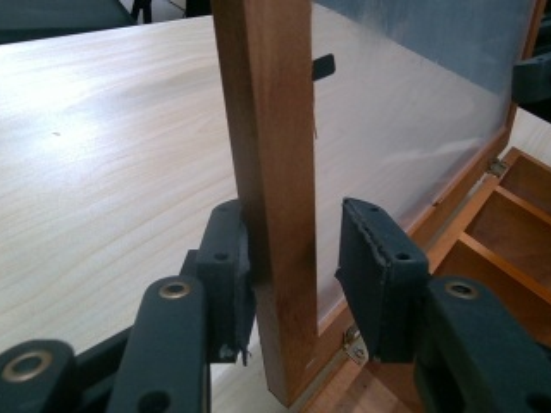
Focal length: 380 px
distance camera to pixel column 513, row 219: 23.4 centimetres
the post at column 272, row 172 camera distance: 7.0 centimetres
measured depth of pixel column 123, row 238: 20.6 centimetres
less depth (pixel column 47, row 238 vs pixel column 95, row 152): Pixel column 47, row 238
